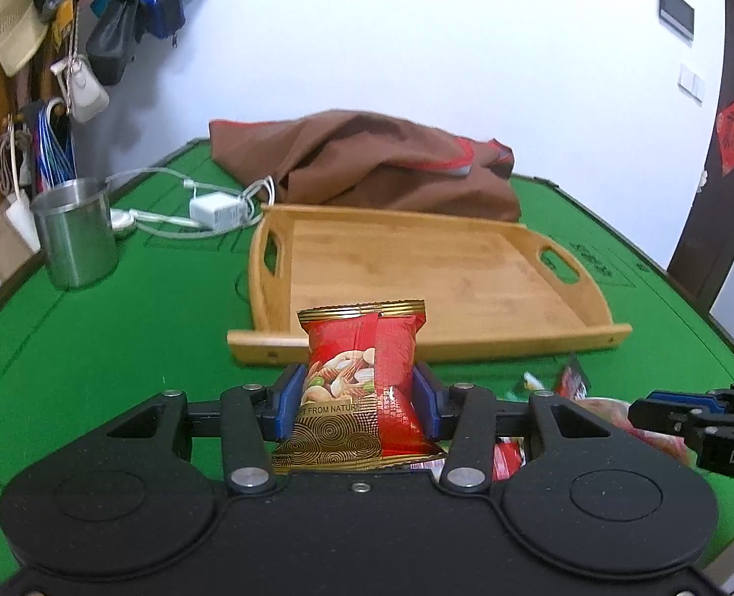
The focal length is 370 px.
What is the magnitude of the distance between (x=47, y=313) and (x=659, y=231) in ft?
5.567

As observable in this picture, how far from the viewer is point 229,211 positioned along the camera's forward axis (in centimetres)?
42.4

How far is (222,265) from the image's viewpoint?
36.7cm

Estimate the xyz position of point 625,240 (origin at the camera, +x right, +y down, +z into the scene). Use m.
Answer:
(0.552, -0.116, 0.636)

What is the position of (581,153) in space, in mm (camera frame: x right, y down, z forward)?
(655, -431, 917)

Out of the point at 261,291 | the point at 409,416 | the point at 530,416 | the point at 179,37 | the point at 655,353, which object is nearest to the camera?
the point at 530,416

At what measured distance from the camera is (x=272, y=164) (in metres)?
0.518

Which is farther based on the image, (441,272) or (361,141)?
(361,141)

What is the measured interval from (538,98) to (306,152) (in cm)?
76.1

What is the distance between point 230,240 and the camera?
0.415 m

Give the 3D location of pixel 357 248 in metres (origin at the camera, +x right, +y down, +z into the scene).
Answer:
(-0.011, -0.056, 0.411)

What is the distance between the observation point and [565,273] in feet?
1.539

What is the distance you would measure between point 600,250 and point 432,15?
26.69 inches

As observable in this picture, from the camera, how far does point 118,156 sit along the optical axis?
2.698 feet

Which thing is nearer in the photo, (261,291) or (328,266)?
(261,291)

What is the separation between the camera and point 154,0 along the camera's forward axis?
423 millimetres

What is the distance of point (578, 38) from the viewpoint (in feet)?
2.353

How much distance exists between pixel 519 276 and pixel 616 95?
92.3 centimetres

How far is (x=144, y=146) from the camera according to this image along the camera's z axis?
0.820 metres

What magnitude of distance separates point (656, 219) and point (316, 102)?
127.1cm

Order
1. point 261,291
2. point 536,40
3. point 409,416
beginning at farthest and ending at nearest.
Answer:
point 536,40, point 261,291, point 409,416

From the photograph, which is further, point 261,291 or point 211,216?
point 211,216

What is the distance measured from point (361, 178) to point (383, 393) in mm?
359
